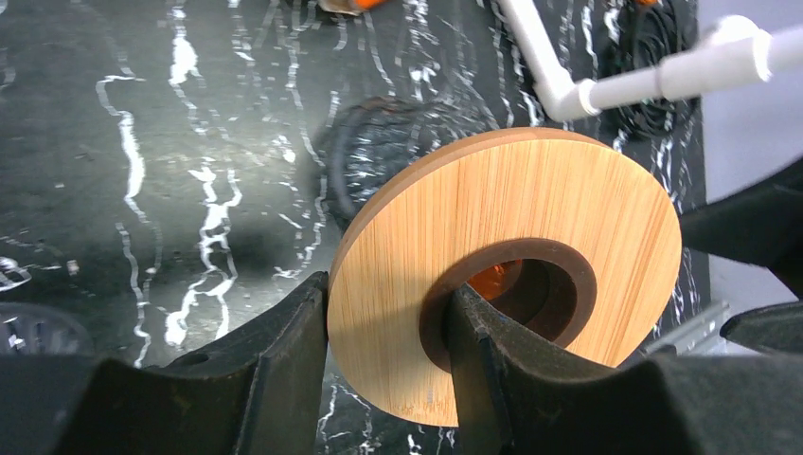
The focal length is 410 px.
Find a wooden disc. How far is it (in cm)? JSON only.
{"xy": [520, 190], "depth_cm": 11.2}
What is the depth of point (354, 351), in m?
0.13
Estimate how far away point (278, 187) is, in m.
0.28
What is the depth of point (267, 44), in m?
0.27
